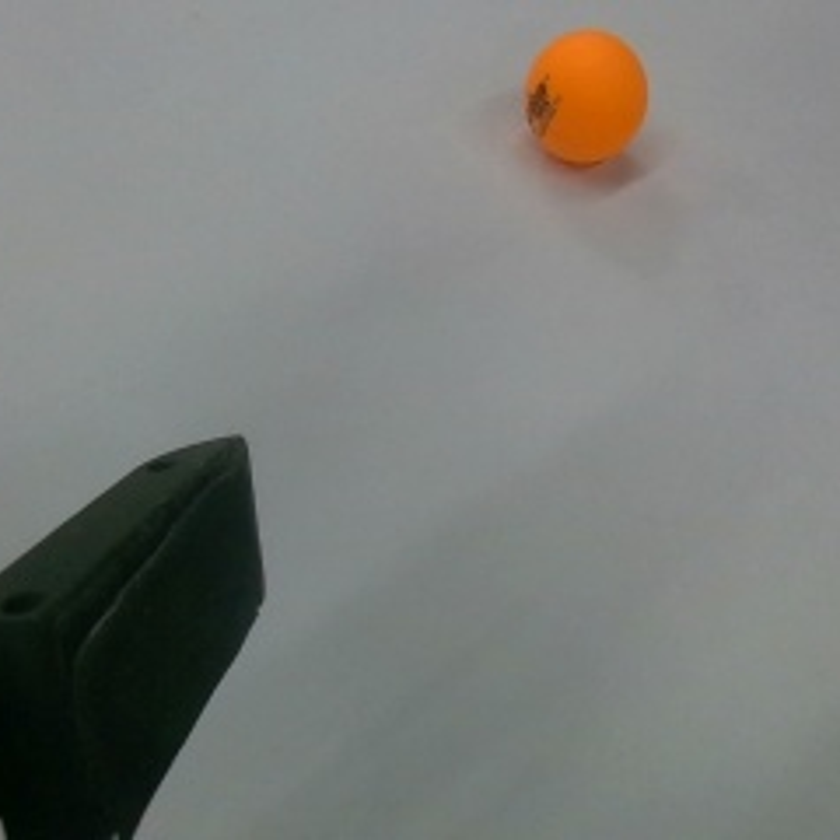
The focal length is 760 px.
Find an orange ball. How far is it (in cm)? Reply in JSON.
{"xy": [586, 78], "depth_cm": 23.0}
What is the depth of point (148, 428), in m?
0.190
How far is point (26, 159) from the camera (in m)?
0.233
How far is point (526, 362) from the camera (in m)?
0.213
